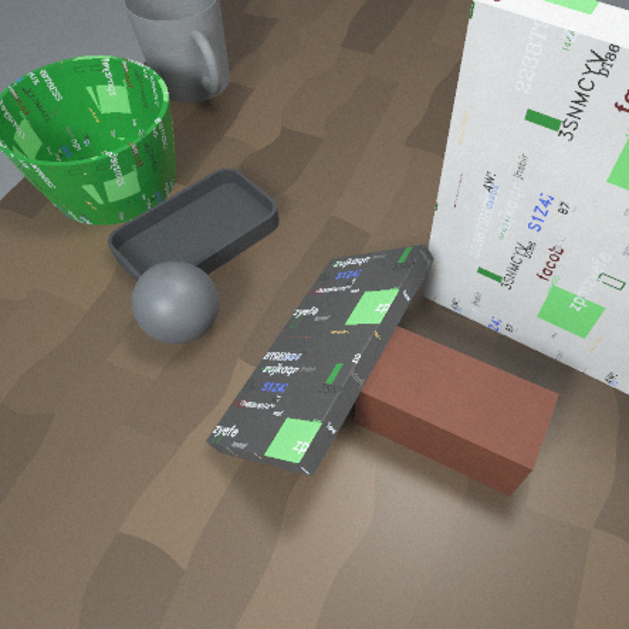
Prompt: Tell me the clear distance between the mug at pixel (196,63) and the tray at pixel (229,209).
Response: 90mm

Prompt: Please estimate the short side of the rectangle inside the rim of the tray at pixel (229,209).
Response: 67mm

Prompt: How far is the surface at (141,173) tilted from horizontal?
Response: 80°

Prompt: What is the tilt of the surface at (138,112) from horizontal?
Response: 79°

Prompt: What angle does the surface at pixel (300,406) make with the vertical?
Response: 53°

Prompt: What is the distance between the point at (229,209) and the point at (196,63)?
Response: 156mm

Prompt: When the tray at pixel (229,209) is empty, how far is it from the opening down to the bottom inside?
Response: 14mm

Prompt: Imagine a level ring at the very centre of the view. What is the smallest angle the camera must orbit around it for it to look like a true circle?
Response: 34°

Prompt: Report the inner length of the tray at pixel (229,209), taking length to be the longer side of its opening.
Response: 117mm

